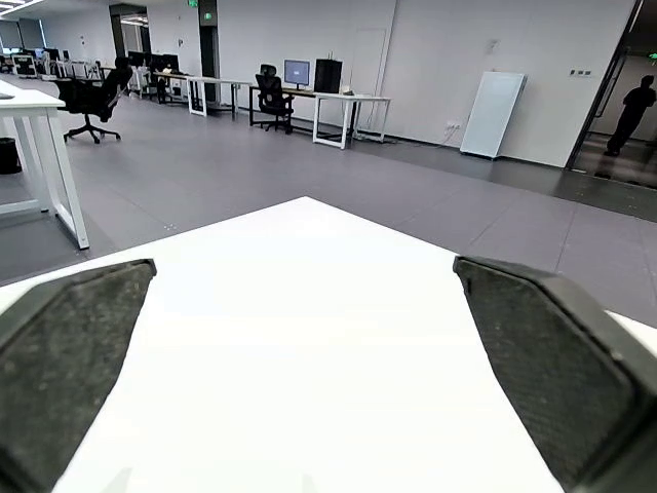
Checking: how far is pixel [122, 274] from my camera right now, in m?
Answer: ~0.08m.
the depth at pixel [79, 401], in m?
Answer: ~0.07m.
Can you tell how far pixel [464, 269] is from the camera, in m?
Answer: ~0.09m.
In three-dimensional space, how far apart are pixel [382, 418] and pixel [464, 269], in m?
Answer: ~0.16m.
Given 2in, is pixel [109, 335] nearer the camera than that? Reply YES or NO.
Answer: NO.
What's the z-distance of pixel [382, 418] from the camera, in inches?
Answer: ~8in.
